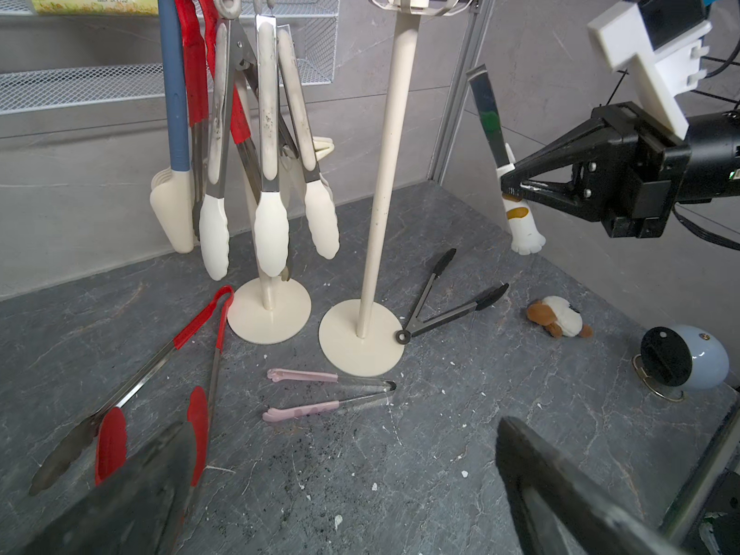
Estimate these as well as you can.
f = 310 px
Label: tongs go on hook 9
How far does pixel (699, 350) lie from the point of view of this shot? [centimetres] Digits only.

46.2

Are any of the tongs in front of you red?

Yes, some are red.

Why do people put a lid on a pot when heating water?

A lid keeps the heat in so the water boils faster.

the small brown-and-white plush located at (556, 316) vs the blue-handled spatula located at (175, 95), which is further away

small brown-and-white plush

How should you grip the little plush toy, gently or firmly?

Gently

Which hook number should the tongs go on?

Hook 9

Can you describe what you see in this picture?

Several kitchen tongs hang from a cream stand or lie on a dark grey marbled surface, while a black robotic gripper on the right holds up a small item with a white paw-shaped end.

